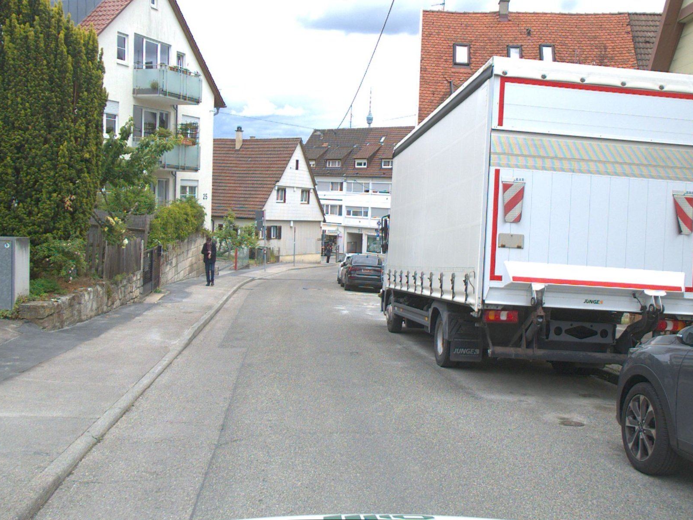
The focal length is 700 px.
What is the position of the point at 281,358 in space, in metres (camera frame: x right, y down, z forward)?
(-0.95, 1.36, 10.22)

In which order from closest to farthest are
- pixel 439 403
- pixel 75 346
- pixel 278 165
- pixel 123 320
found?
1. pixel 439 403
2. pixel 75 346
3. pixel 123 320
4. pixel 278 165

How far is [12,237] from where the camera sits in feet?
40.4

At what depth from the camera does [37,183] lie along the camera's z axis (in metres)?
12.3

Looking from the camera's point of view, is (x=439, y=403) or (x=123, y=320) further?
(x=123, y=320)

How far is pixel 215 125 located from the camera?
33735 millimetres

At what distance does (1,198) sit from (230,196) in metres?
46.8

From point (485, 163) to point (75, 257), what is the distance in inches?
318

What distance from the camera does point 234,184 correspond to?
5922 cm

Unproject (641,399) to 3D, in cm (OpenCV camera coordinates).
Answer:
(227, 103, 541)

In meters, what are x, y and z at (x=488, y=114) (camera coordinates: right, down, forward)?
(1.62, -1.57, 7.94)

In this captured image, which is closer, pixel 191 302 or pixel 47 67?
pixel 47 67

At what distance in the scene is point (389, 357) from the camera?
10.4 meters

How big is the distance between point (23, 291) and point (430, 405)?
7020 millimetres

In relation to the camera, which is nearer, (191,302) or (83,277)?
(83,277)

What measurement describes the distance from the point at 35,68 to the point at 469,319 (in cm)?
827

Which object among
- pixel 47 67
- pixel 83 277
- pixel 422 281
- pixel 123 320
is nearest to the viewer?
pixel 422 281

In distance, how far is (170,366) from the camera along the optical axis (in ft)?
30.3

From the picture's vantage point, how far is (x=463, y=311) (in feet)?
31.2

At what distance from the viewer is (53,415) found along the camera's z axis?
20.4 feet

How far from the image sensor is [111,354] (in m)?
9.62

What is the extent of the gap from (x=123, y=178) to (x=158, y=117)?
15632 mm

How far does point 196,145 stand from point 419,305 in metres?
20.0
